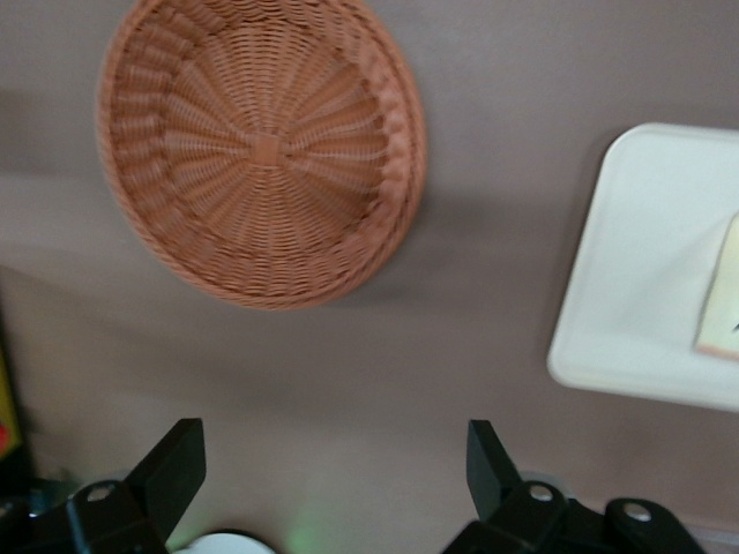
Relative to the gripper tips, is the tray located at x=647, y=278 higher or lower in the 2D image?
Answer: higher
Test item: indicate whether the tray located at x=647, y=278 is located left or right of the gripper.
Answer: right
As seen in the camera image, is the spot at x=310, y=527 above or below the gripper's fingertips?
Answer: below
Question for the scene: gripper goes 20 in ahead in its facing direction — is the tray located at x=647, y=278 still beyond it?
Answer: no
